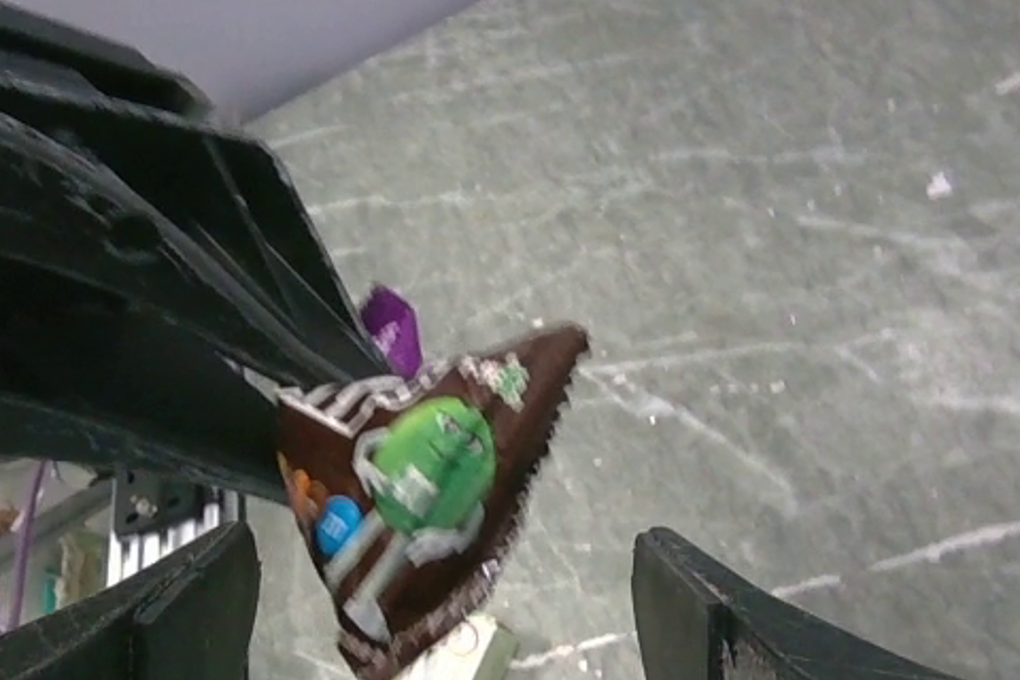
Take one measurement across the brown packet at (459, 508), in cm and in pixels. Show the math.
True span ~ 4.1 cm
Opposite edges: (425, 366), (482, 603)
Span in pixels = sqrt((482 - 425)**2 + (603 - 366)**2) = 244 px
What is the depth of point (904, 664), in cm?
8.5
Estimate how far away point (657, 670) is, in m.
0.13
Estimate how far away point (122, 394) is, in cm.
16.9
